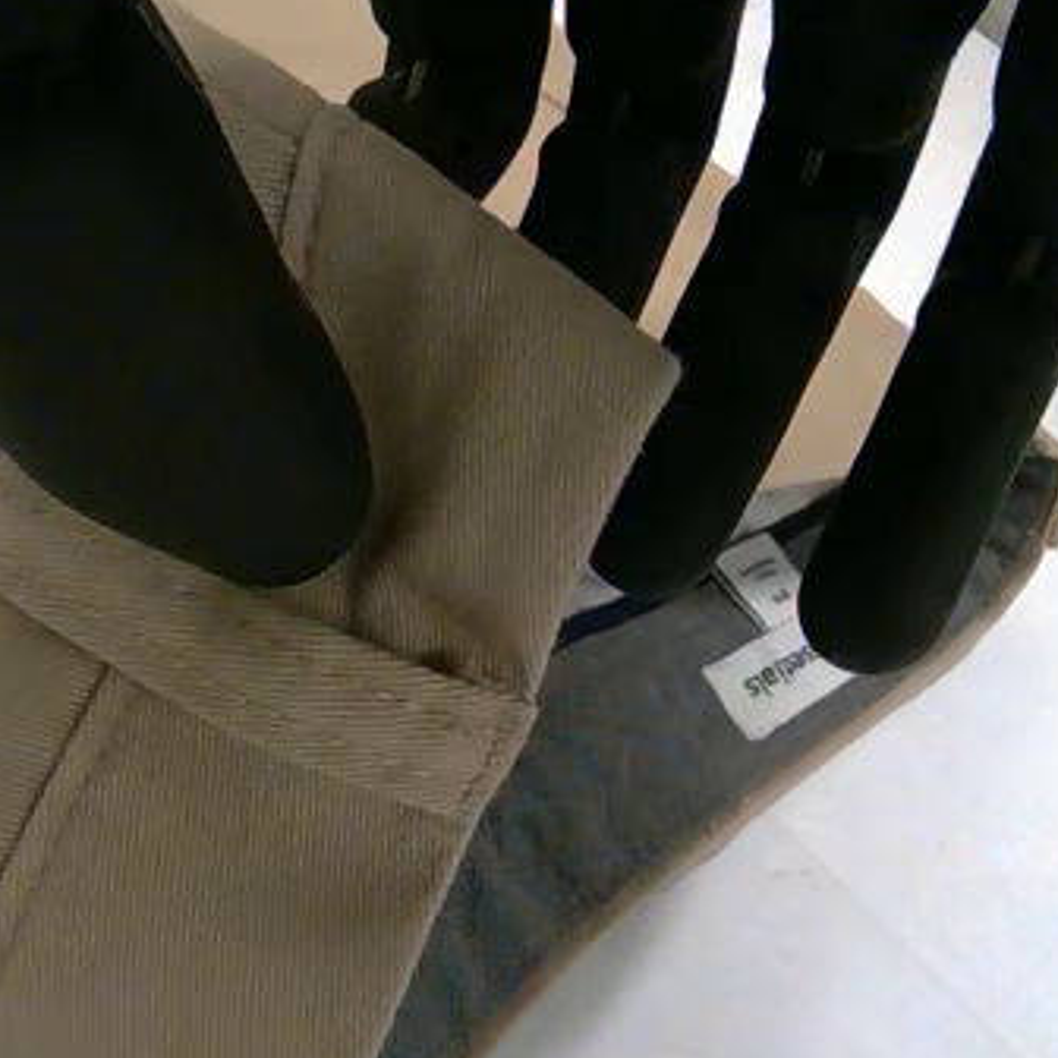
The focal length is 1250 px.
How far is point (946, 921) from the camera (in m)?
0.225
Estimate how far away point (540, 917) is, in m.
0.199
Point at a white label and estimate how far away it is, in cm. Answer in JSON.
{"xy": [773, 678], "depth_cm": 25.5}
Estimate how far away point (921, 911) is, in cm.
22.4
